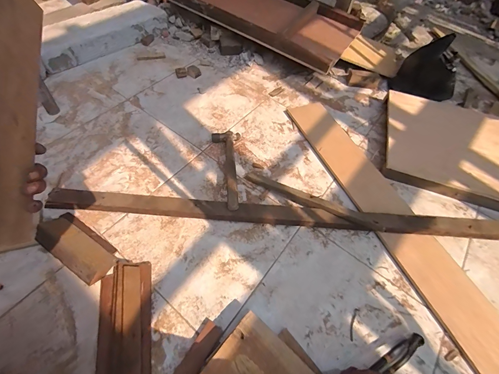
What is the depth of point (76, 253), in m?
0.66
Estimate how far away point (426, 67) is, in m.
1.01
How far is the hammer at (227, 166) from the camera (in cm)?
85.7
